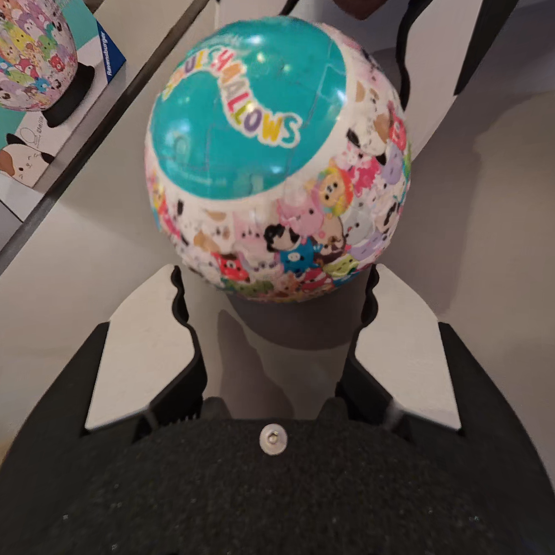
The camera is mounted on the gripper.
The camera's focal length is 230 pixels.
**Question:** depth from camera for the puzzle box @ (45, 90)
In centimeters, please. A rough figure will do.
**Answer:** roughly 24 cm

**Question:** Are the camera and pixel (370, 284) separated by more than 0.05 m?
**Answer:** yes

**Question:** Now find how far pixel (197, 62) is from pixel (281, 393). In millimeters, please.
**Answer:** roughly 171 mm

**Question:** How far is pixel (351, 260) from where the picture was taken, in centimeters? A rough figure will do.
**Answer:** roughly 9 cm

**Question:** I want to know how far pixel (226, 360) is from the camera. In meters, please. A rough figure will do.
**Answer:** roughly 0.17 m

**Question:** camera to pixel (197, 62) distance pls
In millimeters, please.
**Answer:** roughly 73 mm

